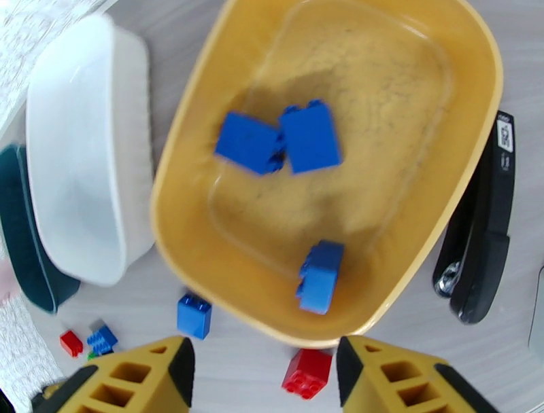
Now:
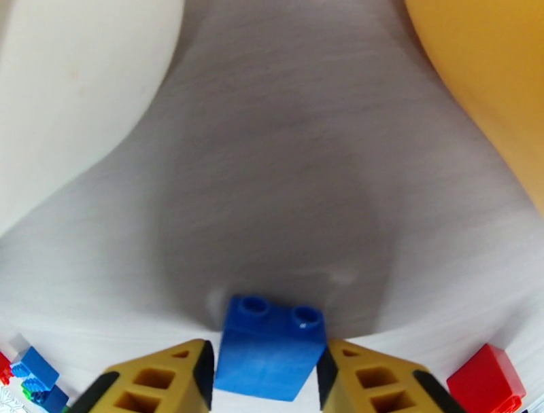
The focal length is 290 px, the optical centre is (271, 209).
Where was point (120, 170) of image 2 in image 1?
[151, 254]
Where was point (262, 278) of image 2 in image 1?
[190, 289]
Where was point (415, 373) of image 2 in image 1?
on the gripper
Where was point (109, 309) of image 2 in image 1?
[148, 299]
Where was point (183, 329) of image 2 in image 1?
[171, 307]
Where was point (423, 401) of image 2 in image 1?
on the gripper
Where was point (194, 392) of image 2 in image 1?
on the gripper
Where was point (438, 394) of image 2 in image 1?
on the gripper
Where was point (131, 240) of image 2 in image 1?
[155, 275]
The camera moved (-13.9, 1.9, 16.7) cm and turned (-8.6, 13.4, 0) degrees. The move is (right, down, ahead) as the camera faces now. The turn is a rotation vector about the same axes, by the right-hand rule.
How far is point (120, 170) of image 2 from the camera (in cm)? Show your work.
Same point in image 1: (151, 254)
Lens distortion: too large to triangulate
Estimated depth ~ 7.6 cm
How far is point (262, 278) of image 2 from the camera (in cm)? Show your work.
Same point in image 1: (190, 289)
Lens distortion: small
Corrected for the turn = (190, 289) rotated by (8.6, -13.4, 0) degrees = (114, 249)
Parallax in x = 114 - 262 = -148 px
Pixels from centre = 114 - 271 = -157 px
Depth = (focal length * move right - pixels from centre * move ahead) / parallax = (290 * (-13.9) - (-157) * 16.7) / (-148) = (-4031 - (-2621.9)) / (-148) = -1409.1 / (-148) = 9.5 cm
